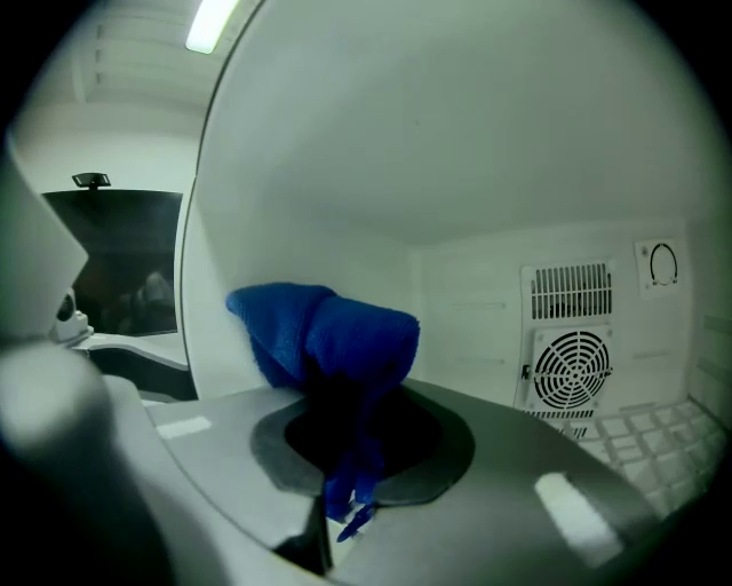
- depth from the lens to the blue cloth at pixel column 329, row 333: 84 millimetres
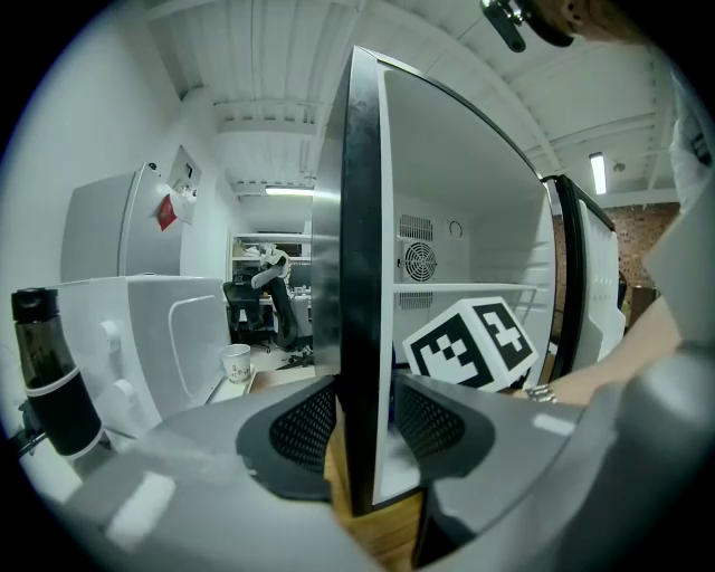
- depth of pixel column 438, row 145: 172 millimetres
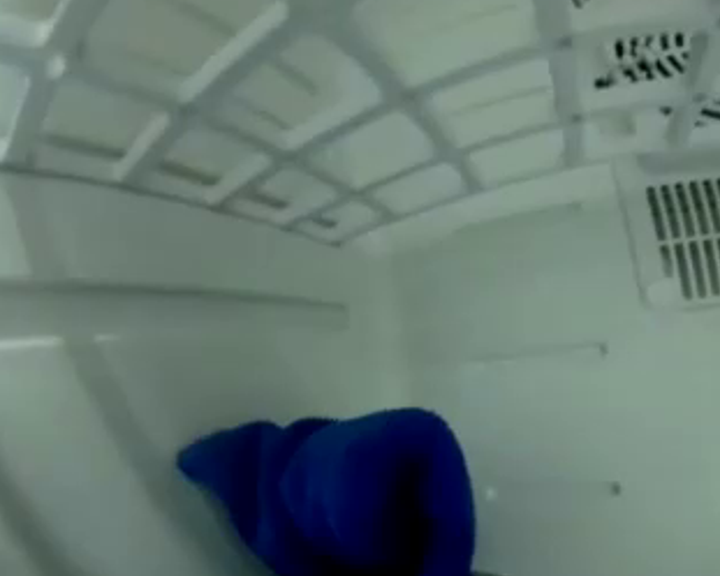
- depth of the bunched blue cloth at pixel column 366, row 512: 73 millimetres
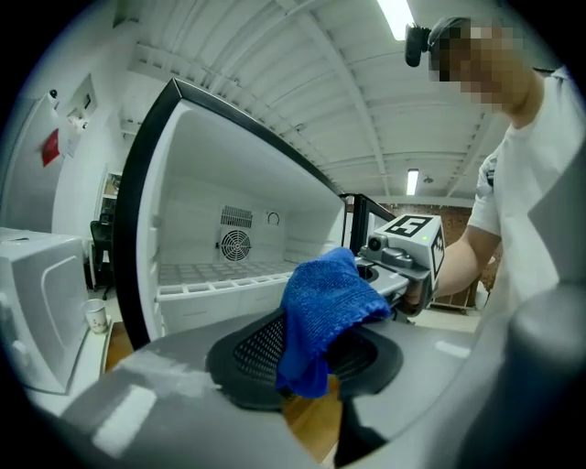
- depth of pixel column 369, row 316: 73 millimetres
